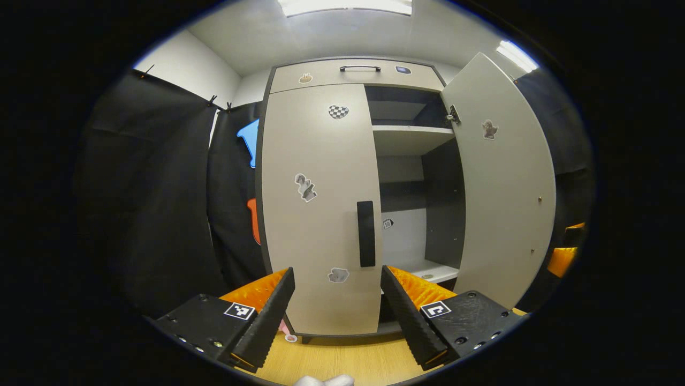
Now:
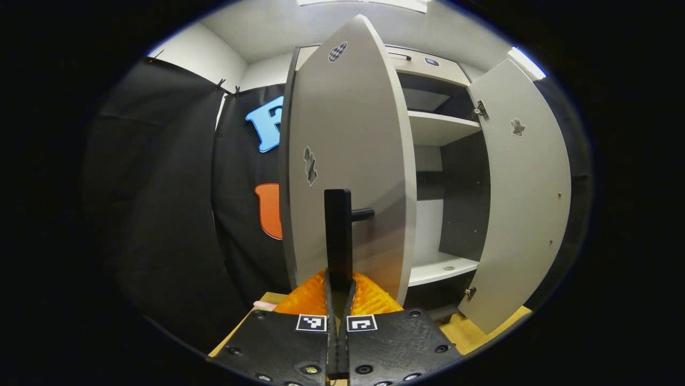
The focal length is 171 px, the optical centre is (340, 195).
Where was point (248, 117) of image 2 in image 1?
[239, 133]
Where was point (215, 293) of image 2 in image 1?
hidden
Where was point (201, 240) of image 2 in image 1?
[199, 250]
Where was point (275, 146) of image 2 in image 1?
hidden
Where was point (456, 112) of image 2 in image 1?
[432, 120]
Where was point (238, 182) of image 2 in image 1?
[232, 196]
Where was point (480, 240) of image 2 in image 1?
[460, 248]
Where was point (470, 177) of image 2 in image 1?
[448, 185]
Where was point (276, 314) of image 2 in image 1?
on the gripper
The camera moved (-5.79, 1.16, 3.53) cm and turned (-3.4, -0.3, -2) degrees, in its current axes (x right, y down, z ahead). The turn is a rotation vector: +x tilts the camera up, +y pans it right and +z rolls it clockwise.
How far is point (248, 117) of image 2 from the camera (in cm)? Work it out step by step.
Same point in image 1: (239, 133)
Lens distortion: too large to triangulate
Estimated depth ≈ 72.5 cm
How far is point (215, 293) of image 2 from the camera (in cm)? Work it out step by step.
Same point in image 1: hidden, so can't triangulate
Estimated depth ≈ 53.8 cm
